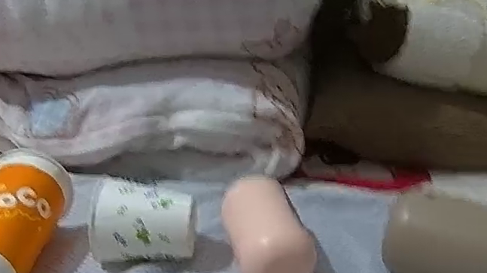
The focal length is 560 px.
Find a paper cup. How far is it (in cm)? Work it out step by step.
Location: (140, 221)
Edge pixels: (90, 221), (195, 221)
Size in pixels = 195 - 90 = 105 px
Real size ≈ 8.6 cm
Distance = focal length * real size / size in pixels = 560 * 8.6 / 105 = 45.9 cm
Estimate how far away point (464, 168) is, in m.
0.70
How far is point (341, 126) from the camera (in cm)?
68.7
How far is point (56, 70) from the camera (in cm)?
60.5
